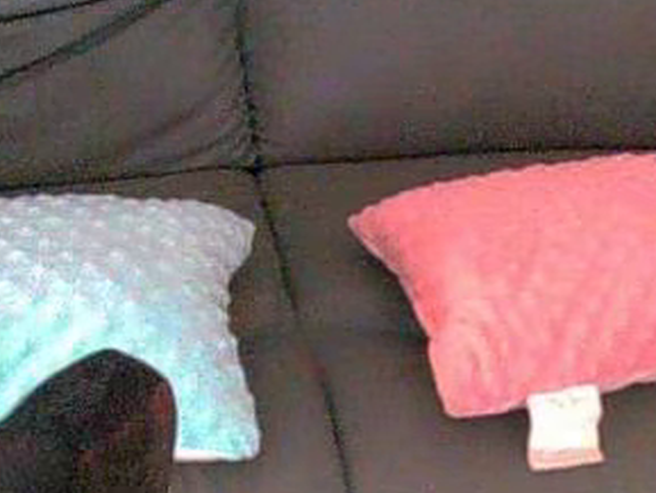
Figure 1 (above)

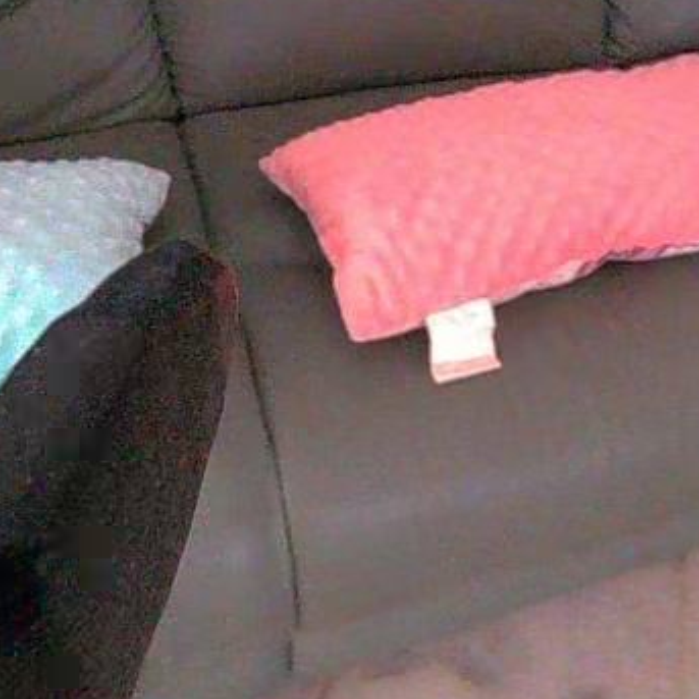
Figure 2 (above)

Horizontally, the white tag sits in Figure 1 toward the right.
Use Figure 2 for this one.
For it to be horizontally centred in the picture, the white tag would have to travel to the left.
